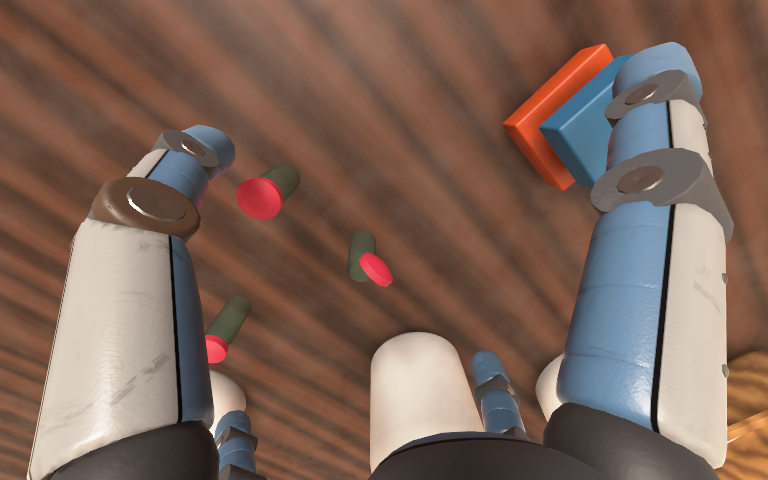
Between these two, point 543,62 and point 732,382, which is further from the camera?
point 732,382

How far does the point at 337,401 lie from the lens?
32.8 centimetres

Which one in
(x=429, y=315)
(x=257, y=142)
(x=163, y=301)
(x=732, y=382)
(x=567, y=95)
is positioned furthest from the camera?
(x=732, y=382)

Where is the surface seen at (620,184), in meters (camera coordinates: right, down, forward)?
(0.060, -0.014, 0.070)

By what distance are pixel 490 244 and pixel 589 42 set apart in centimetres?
15.2

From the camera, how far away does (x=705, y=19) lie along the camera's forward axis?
0.175 metres

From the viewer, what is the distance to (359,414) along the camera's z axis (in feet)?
1.118

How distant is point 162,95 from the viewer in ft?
0.600

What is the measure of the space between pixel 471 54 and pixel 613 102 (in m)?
0.114

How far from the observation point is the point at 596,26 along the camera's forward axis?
17.4cm

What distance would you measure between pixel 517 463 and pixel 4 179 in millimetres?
349

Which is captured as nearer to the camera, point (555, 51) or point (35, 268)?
point (555, 51)

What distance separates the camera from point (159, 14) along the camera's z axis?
16.4 cm

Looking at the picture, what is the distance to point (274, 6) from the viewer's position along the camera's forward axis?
165 millimetres

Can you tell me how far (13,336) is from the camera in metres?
0.268

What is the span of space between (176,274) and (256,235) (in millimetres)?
177

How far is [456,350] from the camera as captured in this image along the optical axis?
0.976ft

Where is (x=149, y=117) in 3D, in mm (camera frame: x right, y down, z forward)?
(-161, -84, 188)

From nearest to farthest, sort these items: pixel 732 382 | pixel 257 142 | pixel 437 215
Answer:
pixel 257 142 < pixel 437 215 < pixel 732 382

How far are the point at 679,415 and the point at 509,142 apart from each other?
19.7 cm

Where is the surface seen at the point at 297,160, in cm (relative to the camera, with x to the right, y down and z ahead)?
(-6.4, -5.9, 20.4)

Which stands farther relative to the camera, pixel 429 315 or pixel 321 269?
pixel 429 315

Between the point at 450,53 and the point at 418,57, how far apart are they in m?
0.021
